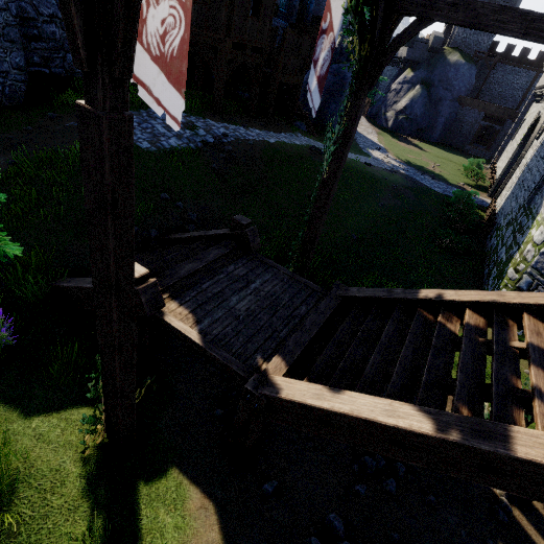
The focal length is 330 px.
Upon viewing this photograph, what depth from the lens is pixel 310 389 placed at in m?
4.51

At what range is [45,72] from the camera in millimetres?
13377

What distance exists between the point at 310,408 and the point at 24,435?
396 centimetres

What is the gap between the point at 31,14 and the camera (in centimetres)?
1243

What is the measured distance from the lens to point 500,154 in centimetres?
3577

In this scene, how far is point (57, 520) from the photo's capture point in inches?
162

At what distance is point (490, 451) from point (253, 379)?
2883mm

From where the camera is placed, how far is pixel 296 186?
15.0m

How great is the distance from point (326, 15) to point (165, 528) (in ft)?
25.4

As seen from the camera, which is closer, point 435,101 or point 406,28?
point 406,28

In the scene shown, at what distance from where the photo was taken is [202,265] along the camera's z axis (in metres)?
6.89

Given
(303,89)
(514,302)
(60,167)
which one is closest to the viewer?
(514,302)

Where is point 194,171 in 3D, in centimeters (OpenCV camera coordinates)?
(-270, -351, 1158)

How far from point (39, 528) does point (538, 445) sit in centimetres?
547

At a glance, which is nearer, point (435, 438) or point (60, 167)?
point (435, 438)

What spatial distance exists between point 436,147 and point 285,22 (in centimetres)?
2368

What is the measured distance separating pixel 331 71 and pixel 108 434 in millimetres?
34075

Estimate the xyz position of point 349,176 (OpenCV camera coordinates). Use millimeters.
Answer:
(4470, -5522, 19195)

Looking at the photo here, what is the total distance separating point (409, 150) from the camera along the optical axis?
1417 inches

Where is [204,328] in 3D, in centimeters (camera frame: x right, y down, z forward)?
(-115, 95, 568)

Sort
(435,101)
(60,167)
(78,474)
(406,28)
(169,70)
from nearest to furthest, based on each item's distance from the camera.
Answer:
1. (169,70)
2. (78,474)
3. (406,28)
4. (60,167)
5. (435,101)

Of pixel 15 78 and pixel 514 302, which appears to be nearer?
pixel 514 302

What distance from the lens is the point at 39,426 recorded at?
4.82 metres
